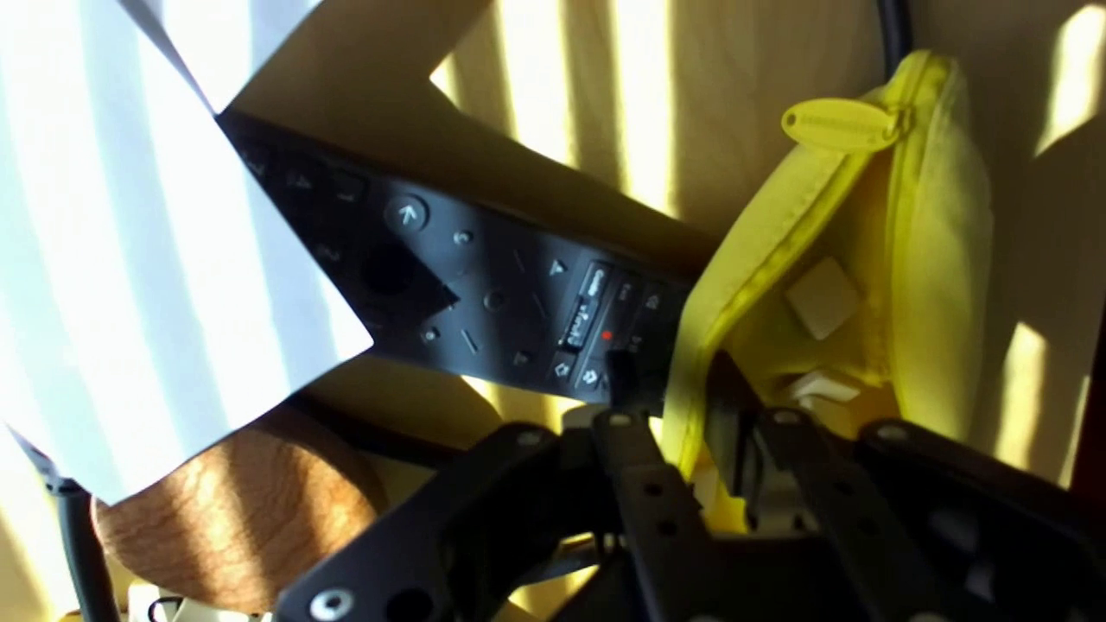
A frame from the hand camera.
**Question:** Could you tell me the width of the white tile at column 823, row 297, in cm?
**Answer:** 1.7 cm

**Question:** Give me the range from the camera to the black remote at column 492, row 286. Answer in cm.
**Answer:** The depth is 15.8 cm.

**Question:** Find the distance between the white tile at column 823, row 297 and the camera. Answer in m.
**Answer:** I'd say 0.172 m.

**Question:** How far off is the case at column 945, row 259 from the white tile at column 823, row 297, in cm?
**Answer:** 2.9 cm or so.

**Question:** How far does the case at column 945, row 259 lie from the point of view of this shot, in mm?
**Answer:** Roughly 156 mm.

